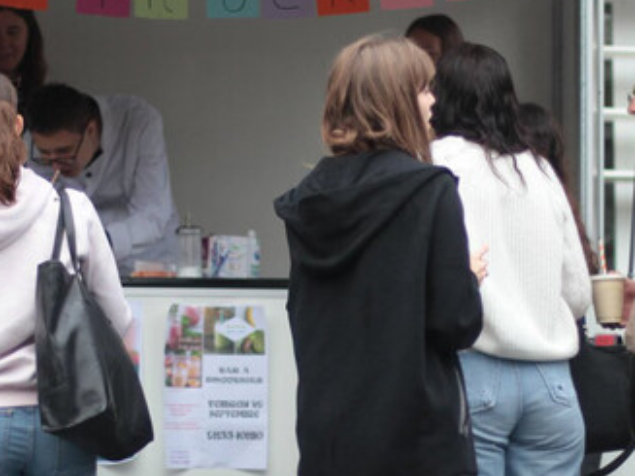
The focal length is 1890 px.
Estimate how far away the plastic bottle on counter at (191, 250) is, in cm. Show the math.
Endpoints: (190, 223), (189, 278)
True size ~ 20.3 cm
Size in pixels = sqrt((190 - 189)**2 + (278 - 223)**2) = 55 px
Distance from the camera = focal length * true size / size in pixels = 1890 * 20.3 / 55 = 697.6 cm
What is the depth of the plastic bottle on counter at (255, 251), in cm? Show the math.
Endpoints: (253, 230), (256, 278)
True size ~ 18.4 cm
Size in pixels = sqrt((256 - 253)**2 + (278 - 230)**2) = 48 px
Distance from the camera = focal length * true size / size in pixels = 1890 * 18.4 / 48 = 724.5 cm
